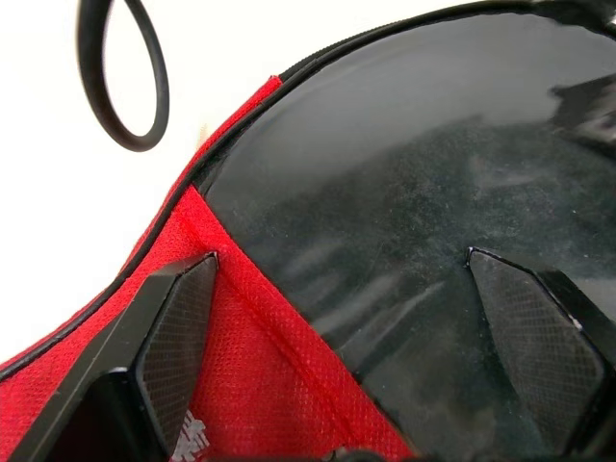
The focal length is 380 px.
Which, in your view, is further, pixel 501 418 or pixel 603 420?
pixel 501 418

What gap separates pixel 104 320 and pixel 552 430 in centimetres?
10.9

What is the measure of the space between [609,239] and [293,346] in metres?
0.089

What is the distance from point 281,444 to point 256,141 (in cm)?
8.2

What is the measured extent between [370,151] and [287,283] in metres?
0.048

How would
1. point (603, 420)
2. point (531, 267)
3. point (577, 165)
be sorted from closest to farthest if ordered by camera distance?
point (603, 420) < point (531, 267) < point (577, 165)

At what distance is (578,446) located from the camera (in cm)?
6.4

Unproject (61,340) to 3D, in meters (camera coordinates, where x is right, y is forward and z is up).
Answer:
(-0.068, 0.105, -0.030)

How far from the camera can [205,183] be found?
0.112 metres

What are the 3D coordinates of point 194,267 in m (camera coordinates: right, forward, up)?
(-0.026, 0.090, -0.009)

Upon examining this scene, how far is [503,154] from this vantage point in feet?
0.386

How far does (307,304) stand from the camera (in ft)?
0.329

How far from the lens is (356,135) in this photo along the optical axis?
0.117m

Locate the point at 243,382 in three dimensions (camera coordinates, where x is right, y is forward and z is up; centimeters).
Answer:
(-1.5, 9.5, -3.8)

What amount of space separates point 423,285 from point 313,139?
53 millimetres

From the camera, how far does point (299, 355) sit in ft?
0.309

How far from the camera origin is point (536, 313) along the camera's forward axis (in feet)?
0.249

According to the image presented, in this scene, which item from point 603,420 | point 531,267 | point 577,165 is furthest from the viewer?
point 577,165

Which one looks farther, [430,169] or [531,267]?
[430,169]

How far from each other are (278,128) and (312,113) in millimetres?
12

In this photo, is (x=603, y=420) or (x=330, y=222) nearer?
(x=603, y=420)

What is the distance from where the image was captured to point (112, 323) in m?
0.067

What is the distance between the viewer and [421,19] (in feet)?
0.439
